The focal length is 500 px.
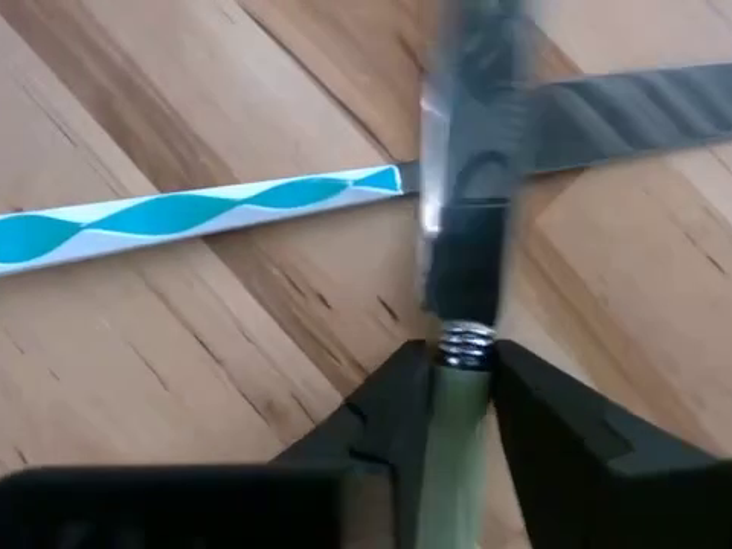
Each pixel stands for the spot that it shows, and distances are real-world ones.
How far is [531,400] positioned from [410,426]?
2.4cm

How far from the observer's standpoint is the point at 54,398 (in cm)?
11.8

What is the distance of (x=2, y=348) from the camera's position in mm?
120

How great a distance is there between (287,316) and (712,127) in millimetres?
91

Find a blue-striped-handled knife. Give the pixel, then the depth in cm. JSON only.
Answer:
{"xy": [156, 229], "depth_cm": 10.3}

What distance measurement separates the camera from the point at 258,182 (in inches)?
4.12

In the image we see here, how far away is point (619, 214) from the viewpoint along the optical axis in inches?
3.54

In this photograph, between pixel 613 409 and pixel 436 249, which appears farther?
pixel 436 249

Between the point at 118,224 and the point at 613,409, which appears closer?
the point at 613,409

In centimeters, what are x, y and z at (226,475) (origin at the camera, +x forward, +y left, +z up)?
(3.7, 1.0, -1.4)

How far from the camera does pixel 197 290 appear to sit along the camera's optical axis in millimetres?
109

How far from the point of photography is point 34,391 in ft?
0.39

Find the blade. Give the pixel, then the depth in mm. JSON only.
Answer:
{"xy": [458, 400], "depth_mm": 90}

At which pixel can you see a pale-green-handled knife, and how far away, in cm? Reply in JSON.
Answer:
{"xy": [459, 229], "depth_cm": 8.9}

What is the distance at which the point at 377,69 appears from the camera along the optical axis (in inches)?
3.86

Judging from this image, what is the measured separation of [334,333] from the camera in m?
0.10

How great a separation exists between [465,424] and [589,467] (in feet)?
0.10

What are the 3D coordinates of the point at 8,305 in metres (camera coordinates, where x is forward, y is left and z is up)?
(0.119, 0.079, -0.007)
